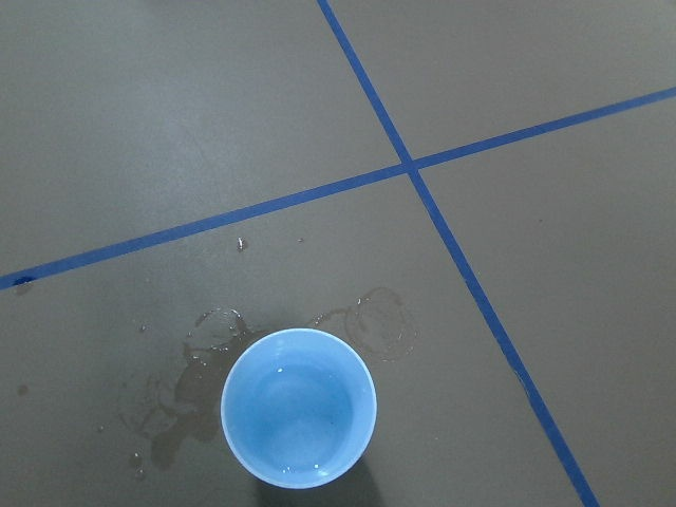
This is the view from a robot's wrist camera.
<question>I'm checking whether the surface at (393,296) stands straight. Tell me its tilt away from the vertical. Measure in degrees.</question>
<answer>90 degrees</answer>
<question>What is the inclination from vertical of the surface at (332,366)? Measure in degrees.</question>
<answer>8 degrees</answer>
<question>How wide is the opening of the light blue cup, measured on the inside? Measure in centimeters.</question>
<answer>7.3 centimetres</answer>
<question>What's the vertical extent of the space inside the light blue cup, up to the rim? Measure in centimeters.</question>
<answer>7.7 centimetres</answer>
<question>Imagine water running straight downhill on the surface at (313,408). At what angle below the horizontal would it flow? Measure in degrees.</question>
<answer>7 degrees</answer>
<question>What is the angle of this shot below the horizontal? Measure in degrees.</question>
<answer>64 degrees</answer>
